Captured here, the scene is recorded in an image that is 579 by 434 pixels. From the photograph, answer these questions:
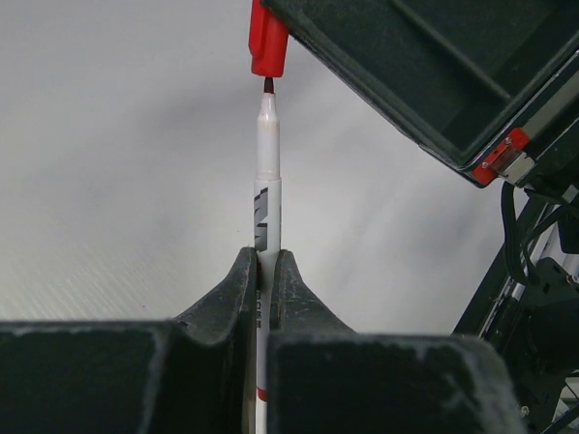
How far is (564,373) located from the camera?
0.360 metres

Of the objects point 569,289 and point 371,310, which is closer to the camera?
point 371,310

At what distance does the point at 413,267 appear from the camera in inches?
14.94

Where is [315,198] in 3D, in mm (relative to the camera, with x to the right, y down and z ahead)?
(25, -18, 372)

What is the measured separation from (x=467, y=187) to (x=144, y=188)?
36.5 cm

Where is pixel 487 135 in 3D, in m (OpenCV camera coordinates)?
(0.059, -0.024, 0.113)

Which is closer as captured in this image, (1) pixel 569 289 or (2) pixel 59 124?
(2) pixel 59 124

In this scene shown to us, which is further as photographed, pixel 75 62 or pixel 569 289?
pixel 569 289

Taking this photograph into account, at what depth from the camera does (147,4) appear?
0.402m

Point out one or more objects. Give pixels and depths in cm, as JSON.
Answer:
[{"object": "short red plastic cap", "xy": [268, 34], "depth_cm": 11.4}]

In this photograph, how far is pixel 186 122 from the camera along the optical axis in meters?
0.357

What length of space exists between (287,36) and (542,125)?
0.272ft

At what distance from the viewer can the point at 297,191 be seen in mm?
368

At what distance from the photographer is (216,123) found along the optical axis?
0.368 metres

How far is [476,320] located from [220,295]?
0.360 m

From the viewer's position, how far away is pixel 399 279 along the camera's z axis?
1.205 ft

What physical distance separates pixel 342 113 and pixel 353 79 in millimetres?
332

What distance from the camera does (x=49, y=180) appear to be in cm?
29.2
